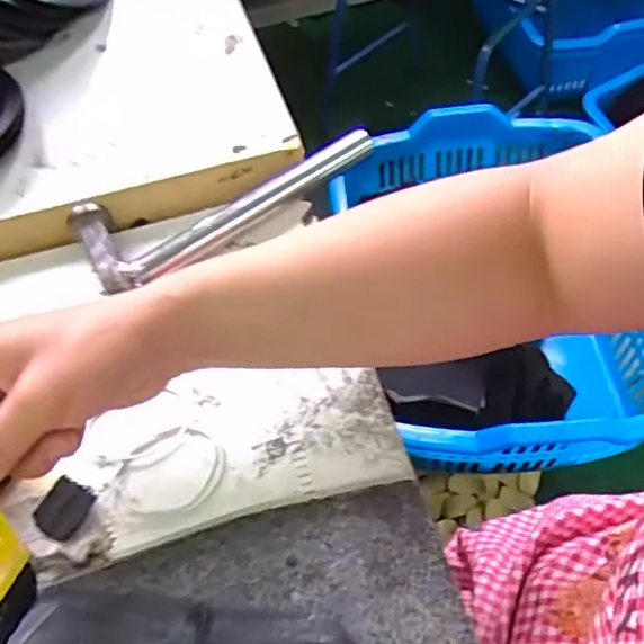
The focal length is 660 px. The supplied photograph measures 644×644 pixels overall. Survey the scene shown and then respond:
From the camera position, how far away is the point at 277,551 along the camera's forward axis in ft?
1.076

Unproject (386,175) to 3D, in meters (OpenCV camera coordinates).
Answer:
(0.102, -0.231, 1.041)

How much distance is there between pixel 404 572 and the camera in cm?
31.8

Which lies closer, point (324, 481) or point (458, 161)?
point (324, 481)

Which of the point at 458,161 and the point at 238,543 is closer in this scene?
the point at 238,543

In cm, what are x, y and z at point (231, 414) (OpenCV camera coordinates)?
(-5.3, 5.4, 38.8)

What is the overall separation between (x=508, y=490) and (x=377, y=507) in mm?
813

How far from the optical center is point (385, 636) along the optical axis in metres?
0.303

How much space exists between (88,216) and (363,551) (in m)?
0.283

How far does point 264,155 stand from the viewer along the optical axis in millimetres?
466

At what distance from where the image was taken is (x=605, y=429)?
65.8 cm

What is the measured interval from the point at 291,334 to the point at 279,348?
0.010 m

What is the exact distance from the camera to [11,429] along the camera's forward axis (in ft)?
0.909

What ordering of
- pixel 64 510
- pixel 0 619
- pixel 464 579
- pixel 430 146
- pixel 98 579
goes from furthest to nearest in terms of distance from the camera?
pixel 430 146 > pixel 464 579 > pixel 64 510 > pixel 98 579 > pixel 0 619

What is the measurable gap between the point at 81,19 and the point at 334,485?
0.449 metres

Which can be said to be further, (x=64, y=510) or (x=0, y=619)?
(x=64, y=510)

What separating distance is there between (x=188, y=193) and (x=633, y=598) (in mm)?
368

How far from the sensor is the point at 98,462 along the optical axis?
1.234 ft

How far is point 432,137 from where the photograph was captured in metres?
1.011

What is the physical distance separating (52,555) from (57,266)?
19.8 cm

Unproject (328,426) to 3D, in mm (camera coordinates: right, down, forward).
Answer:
(4, 60, 382)

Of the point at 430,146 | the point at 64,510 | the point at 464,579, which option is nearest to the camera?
the point at 64,510

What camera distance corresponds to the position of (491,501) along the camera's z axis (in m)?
1.071
